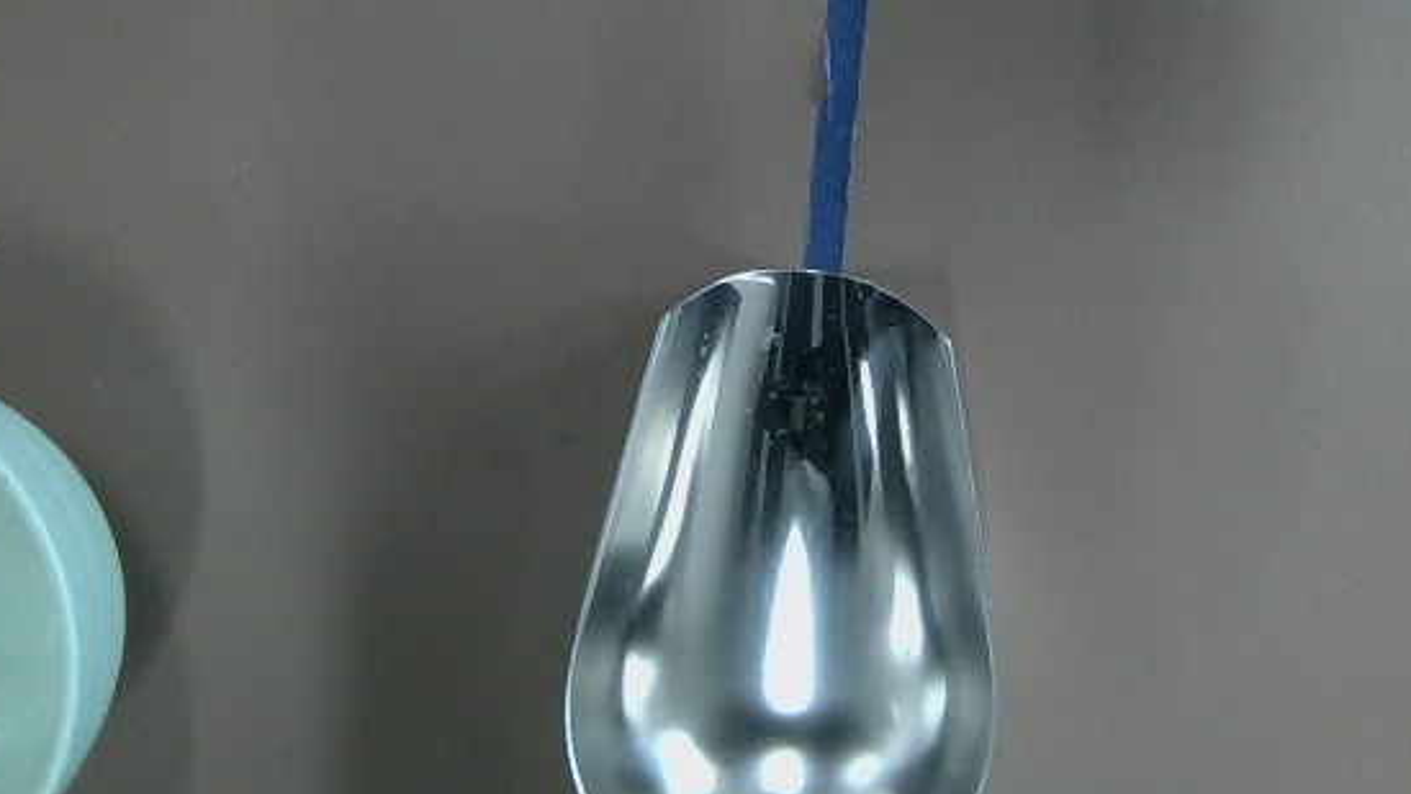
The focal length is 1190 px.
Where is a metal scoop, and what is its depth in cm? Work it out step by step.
Location: (782, 702)
Edge pixels: (592, 576), (983, 576)
Span in pixels = 983 - 592 = 391 px
Real span ≈ 9.3 cm
Depth = focal length × real span / span in pixels = 1190 × 9.3 / 391 = 28.3 cm
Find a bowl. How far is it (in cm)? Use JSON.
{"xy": [70, 599], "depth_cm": 26.2}
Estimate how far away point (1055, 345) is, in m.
0.301
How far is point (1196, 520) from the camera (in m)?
0.301
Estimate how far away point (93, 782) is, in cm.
31.3
